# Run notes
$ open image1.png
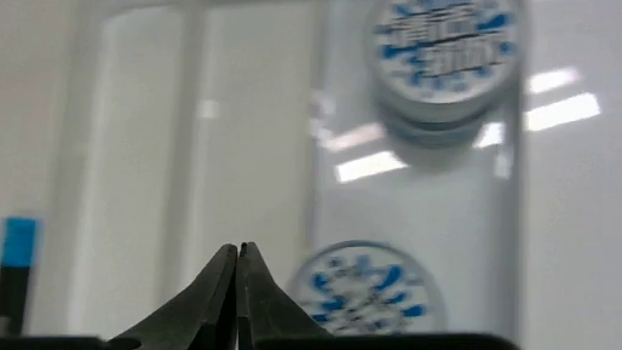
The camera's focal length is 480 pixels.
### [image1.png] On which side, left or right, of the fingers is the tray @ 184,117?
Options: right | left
left

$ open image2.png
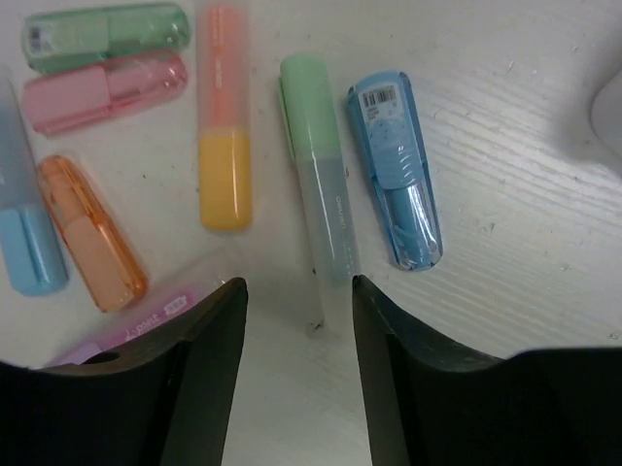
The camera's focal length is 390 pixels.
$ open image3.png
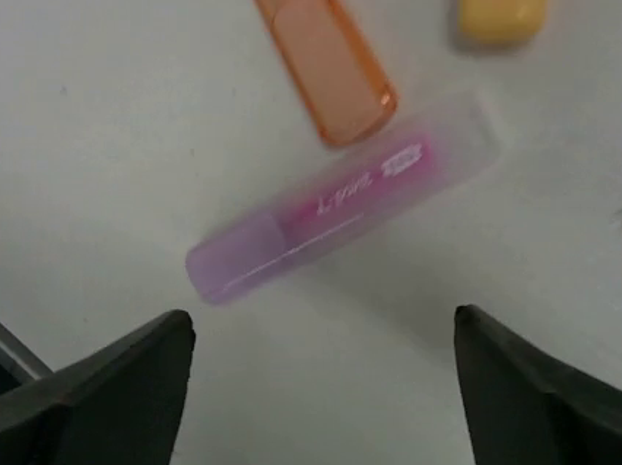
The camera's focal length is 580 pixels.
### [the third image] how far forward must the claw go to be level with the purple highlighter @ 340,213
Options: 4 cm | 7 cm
4 cm

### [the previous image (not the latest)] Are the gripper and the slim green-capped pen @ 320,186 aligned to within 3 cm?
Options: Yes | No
Yes

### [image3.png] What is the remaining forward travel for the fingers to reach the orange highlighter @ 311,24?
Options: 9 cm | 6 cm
9 cm

